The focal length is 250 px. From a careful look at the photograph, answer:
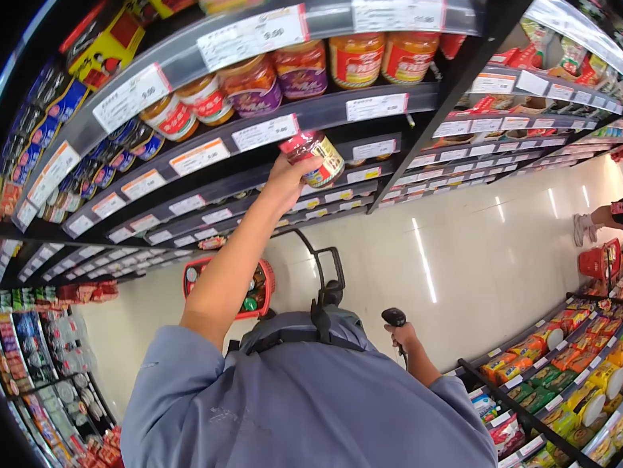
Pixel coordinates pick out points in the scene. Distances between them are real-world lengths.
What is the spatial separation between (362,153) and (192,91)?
1.183ft

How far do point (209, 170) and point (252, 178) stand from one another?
0.336 ft

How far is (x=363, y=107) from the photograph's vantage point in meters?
0.319

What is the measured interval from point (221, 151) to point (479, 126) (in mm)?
535

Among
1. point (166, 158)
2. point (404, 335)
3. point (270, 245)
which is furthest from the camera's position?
point (270, 245)

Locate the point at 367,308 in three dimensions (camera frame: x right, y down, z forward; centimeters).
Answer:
(30.4, 41.3, 128.8)

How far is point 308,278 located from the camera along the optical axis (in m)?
1.426

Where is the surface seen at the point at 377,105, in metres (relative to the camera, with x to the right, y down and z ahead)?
(0.093, -0.192, 0.318)

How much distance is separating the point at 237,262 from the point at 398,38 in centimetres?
39.2

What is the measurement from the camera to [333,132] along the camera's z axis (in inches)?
17.98

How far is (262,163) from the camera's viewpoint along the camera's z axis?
19.03 inches

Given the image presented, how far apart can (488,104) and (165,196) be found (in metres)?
0.730

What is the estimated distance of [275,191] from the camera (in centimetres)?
37.4

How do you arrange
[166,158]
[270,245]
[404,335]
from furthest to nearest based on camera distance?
[270,245], [404,335], [166,158]

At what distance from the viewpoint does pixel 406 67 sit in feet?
0.821

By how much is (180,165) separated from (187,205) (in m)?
0.204

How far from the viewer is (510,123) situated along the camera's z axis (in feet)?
1.338

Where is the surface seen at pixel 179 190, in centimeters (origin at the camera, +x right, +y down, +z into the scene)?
(-29.6, -9.5, 48.6)

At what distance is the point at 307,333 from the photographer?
0.406 metres

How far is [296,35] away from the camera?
0.163 metres

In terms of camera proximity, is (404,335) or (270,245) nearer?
(404,335)

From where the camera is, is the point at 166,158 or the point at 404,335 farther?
the point at 404,335
